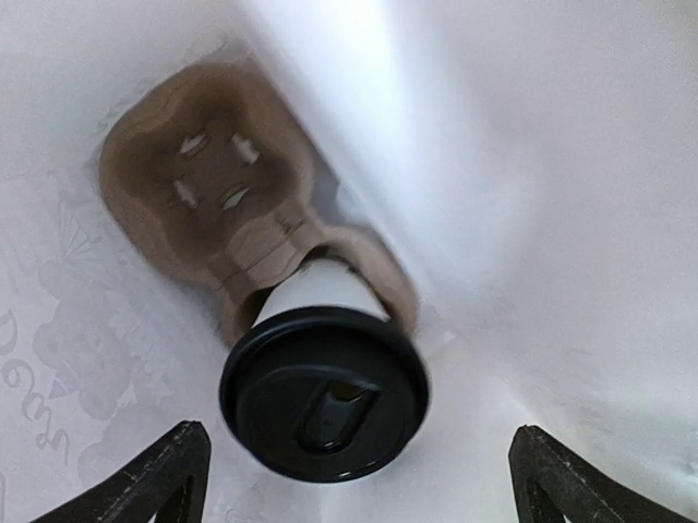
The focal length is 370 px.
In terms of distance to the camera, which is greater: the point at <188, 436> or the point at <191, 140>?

the point at <191, 140>

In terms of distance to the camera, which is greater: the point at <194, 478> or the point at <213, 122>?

the point at <213, 122>

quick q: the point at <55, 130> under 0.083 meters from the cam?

no

